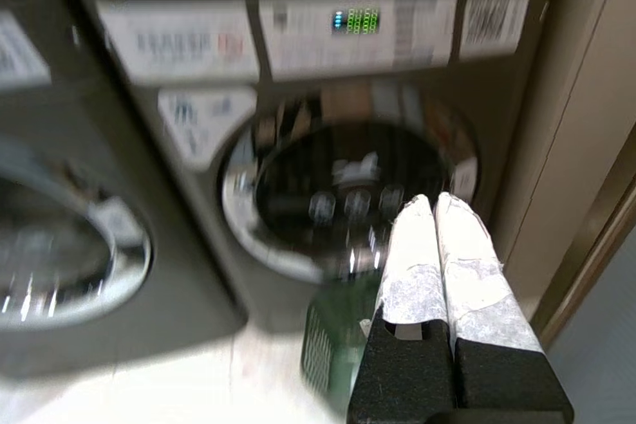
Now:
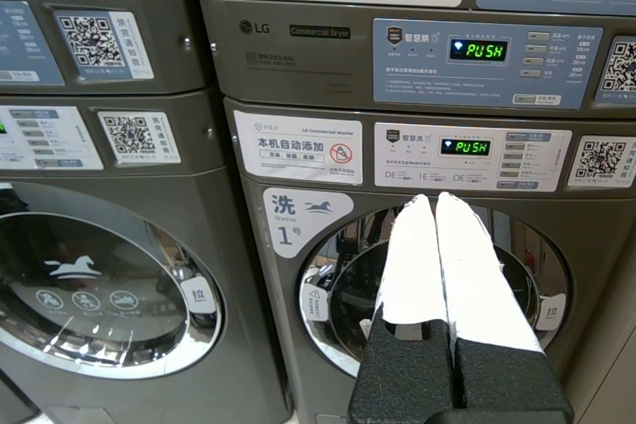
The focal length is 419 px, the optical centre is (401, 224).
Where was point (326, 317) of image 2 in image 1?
[256, 226]
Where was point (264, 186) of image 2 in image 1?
[156, 94]
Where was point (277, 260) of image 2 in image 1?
[190, 173]
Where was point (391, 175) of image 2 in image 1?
[288, 61]
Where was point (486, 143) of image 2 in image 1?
[376, 15]
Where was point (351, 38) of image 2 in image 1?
out of view
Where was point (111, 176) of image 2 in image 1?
out of view
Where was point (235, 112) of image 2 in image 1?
[98, 4]
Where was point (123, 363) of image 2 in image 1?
[58, 307]
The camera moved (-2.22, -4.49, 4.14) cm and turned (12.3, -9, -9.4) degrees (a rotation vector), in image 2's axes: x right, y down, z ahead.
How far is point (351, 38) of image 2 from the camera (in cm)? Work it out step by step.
In image 1: out of view, so can't triangulate
Depth by eye ≈ 51.5 cm
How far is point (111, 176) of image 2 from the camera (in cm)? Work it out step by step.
In image 1: out of view, so can't triangulate
Depth by eye ≈ 66.5 cm
